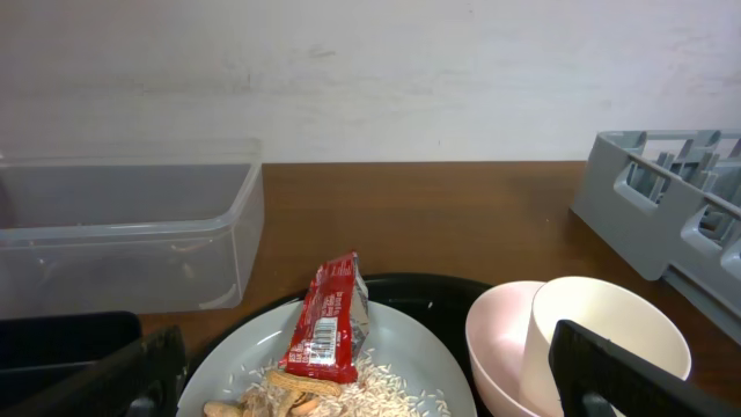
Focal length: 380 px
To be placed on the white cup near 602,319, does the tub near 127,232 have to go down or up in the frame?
down
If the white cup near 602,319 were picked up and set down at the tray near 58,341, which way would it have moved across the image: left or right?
left
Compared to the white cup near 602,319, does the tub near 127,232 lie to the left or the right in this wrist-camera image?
left
